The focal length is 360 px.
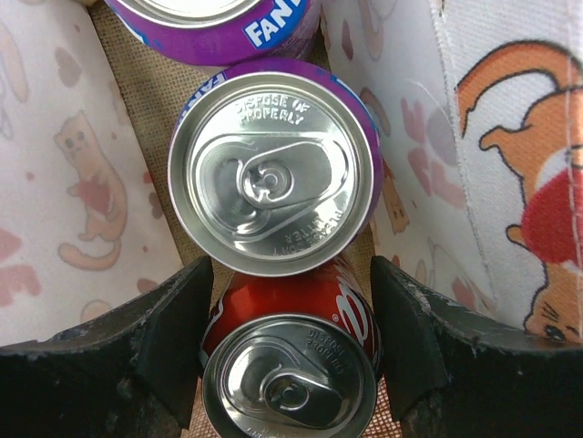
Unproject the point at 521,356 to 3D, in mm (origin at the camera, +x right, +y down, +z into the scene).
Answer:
(31, 19, 48)

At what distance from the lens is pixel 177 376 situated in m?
0.100

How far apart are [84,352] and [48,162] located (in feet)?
0.372

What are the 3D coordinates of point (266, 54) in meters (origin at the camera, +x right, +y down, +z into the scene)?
(-0.008, -0.045, 0.096)

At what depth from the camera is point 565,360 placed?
43 millimetres

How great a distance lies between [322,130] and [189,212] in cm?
4.3

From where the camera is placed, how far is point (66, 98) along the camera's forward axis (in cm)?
15.6

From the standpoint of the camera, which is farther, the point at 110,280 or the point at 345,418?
the point at 110,280

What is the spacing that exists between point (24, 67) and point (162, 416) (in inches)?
5.55

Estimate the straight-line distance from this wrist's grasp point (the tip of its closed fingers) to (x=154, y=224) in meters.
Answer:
0.092

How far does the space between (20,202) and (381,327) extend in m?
0.138

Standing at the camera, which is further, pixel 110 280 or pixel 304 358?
pixel 110 280

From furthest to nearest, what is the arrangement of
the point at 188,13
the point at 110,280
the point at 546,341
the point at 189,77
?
the point at 189,77 > the point at 110,280 > the point at 188,13 > the point at 546,341

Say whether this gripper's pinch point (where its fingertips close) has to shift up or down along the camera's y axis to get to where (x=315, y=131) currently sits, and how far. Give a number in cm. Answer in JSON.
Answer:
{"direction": "up", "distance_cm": 4.1}

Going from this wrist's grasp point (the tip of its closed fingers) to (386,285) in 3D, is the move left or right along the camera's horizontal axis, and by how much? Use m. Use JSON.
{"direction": "right", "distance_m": 0.032}

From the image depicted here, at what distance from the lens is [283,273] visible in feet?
0.329

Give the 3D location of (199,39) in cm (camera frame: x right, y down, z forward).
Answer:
(-2.6, -4.7, 9.2)

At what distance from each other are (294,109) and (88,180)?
11.6 cm

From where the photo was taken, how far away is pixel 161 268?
193 mm

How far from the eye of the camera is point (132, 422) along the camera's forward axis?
0.074 metres

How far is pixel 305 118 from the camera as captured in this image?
0.091 meters

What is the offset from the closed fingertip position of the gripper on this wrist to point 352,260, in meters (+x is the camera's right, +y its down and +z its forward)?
(0.037, 0.007, 0.072)

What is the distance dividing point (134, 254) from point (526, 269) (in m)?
0.165

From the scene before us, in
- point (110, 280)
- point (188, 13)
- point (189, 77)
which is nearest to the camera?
point (188, 13)

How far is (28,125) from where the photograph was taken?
13.4cm

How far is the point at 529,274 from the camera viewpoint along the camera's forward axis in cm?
7.1

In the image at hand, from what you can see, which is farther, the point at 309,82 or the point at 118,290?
the point at 118,290
